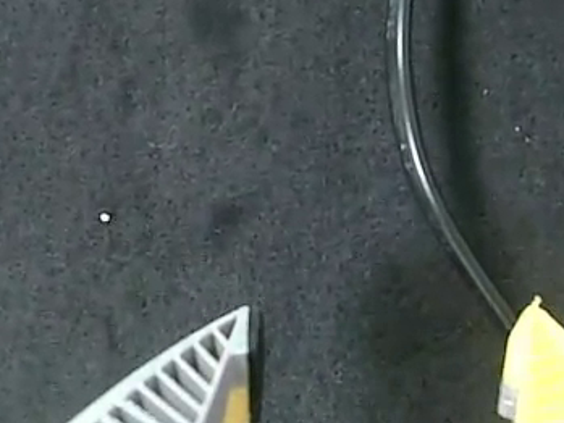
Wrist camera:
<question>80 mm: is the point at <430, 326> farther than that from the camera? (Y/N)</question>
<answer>Y</answer>
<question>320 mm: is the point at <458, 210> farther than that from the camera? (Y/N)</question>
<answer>N</answer>
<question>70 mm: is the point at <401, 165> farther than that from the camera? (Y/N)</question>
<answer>Y</answer>
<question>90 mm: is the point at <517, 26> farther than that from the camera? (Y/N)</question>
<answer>Y</answer>
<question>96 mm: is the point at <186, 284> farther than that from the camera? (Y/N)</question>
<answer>Y</answer>
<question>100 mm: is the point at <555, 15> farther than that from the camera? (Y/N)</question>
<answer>Y</answer>
